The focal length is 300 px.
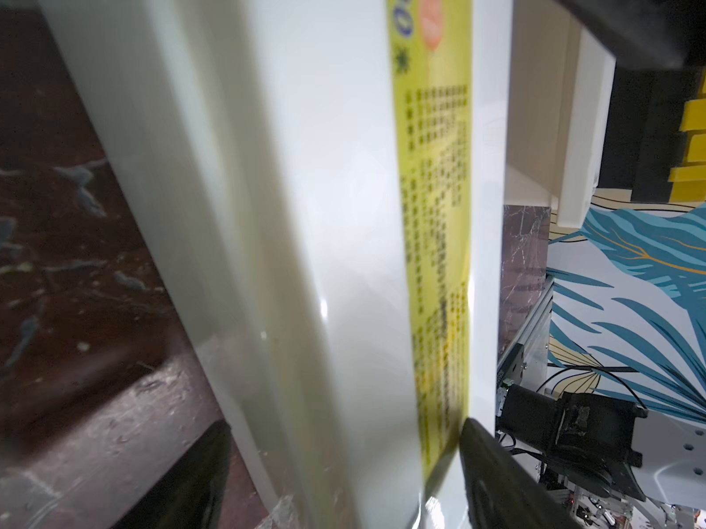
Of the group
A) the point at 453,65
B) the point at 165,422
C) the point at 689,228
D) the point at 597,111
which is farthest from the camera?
the point at 689,228

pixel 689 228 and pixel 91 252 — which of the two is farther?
pixel 689 228

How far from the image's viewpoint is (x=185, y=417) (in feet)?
0.390

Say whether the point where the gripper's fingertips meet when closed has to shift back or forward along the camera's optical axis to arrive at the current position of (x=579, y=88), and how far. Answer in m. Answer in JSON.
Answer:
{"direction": "forward", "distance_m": 0.089}

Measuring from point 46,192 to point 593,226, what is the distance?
2.305 ft

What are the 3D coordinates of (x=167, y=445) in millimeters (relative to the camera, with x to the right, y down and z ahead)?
(-74, 68, 115)

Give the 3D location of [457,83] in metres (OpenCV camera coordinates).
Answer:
(0.022, -0.036, 0.063)

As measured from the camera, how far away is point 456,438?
9.6 centimetres

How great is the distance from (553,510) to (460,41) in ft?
0.301

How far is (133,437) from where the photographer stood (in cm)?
10.6

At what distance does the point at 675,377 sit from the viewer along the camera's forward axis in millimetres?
550

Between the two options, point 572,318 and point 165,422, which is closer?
point 165,422

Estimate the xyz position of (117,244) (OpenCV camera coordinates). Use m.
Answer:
(-0.078, -0.006, 0.095)

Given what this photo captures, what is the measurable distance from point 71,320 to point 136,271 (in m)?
0.022

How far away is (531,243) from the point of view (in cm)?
46.9

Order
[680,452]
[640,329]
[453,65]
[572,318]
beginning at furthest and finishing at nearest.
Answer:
1. [572,318]
2. [640,329]
3. [680,452]
4. [453,65]

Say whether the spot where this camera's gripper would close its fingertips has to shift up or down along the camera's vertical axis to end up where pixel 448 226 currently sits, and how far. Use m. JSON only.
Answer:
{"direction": "up", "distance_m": 0.059}

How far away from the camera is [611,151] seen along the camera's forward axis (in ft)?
1.118

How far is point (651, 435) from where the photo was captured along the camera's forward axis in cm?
30.0

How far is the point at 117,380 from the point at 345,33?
12.1 centimetres

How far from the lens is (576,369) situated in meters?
0.664

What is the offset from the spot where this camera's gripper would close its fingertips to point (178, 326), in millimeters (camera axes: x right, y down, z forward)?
(-64, -28, 17)

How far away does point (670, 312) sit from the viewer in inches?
20.58

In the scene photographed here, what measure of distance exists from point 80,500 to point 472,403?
0.445 ft

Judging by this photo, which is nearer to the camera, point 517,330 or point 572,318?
point 517,330

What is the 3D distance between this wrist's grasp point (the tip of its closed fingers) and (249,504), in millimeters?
97
